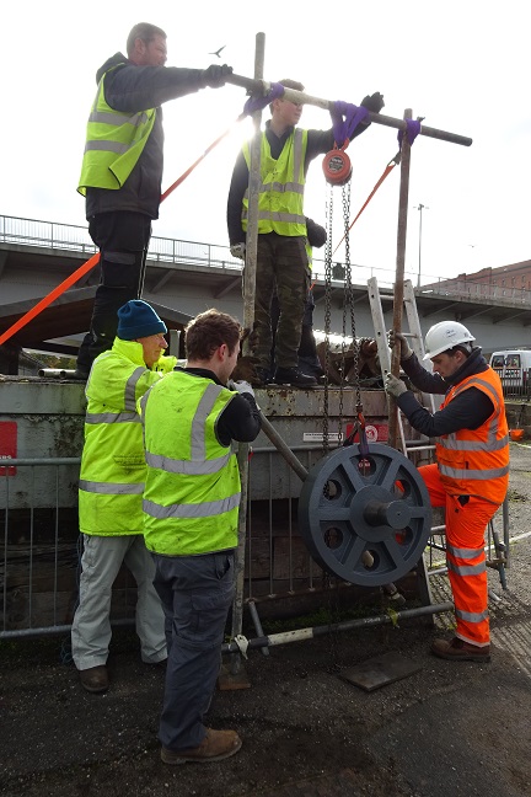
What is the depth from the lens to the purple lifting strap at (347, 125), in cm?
352.9
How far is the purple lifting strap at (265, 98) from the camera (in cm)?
313.5
